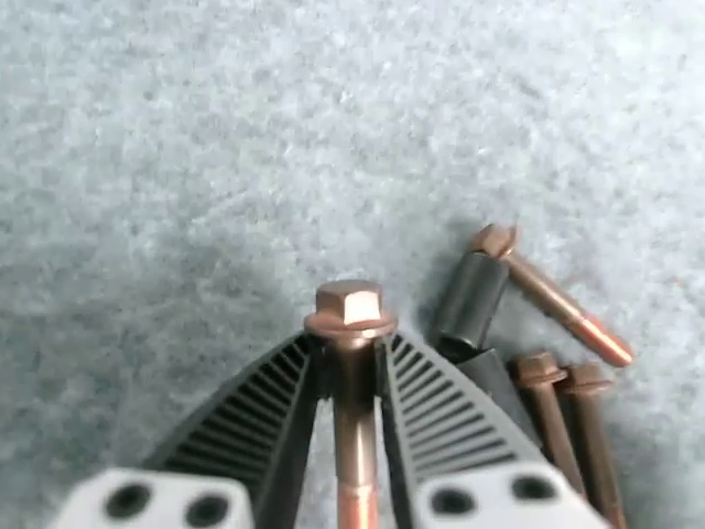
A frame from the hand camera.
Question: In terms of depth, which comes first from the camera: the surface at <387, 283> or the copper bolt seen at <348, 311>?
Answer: The copper bolt seen at <348, 311> is nearer the lens.

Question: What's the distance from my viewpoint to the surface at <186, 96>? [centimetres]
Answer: Maybe 17.5 cm.

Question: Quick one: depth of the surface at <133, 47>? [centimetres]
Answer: Estimated at 17.5 cm.

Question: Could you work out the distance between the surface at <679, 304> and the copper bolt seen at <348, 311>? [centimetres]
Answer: About 17.0 cm apart.

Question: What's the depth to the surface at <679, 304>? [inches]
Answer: About 8.4 in from the camera.

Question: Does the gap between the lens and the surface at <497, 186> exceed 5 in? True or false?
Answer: true

